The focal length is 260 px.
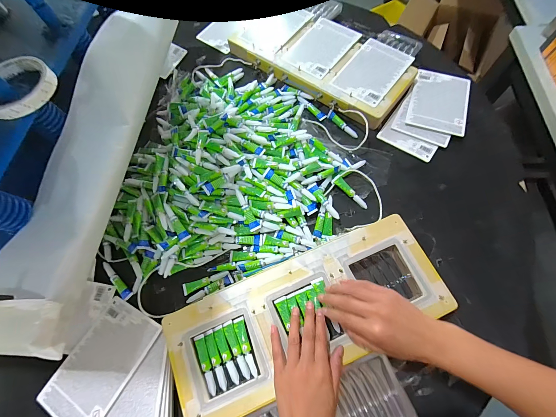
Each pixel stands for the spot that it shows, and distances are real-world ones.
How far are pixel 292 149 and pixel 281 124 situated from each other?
6.5 cm

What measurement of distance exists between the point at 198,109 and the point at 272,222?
29.4cm

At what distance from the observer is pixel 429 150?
52.3cm

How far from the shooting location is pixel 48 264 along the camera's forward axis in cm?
31.6

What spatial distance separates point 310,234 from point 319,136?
229 mm

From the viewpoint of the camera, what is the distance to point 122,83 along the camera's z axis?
1.382 feet

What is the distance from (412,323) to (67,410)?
498mm

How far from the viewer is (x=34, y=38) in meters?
0.380

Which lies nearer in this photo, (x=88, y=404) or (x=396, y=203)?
(x=88, y=404)

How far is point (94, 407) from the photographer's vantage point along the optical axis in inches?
14.64

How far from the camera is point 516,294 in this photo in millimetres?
418

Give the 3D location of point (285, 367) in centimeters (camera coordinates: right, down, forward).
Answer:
(1.1, 21.6, 35.0)

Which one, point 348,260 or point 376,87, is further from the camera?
point 376,87

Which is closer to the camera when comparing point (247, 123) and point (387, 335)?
point (387, 335)

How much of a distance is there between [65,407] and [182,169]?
406 mm

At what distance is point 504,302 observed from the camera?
41.7 centimetres

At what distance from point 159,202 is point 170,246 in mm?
88

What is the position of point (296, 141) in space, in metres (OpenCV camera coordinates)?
(0.037, -0.138, 0.532)

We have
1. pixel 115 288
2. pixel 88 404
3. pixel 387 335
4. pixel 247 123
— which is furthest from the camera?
pixel 247 123

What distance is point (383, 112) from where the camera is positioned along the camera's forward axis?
0.528 m

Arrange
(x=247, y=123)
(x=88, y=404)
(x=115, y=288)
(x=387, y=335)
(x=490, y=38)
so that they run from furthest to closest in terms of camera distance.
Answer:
(x=490, y=38) > (x=247, y=123) > (x=115, y=288) > (x=88, y=404) > (x=387, y=335)

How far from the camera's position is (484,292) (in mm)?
425

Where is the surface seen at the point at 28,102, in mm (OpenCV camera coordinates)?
(-299, -127, 310)
